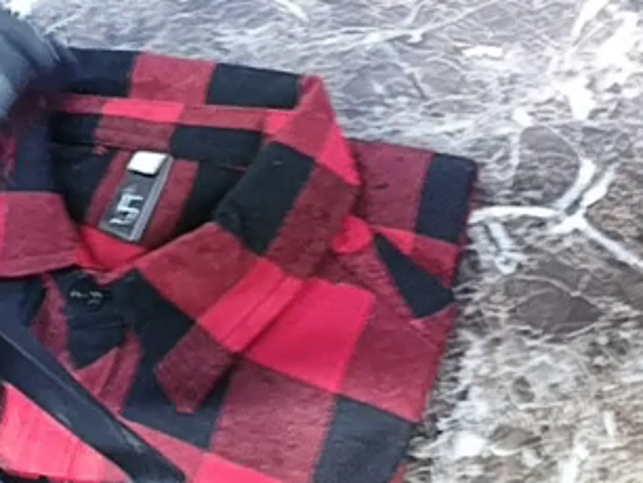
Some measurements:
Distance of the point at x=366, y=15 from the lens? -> Approx. 31.3 centimetres.
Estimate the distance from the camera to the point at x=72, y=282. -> Approx. 27.3 centimetres.
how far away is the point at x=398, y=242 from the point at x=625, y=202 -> Approx. 8.8 centimetres.
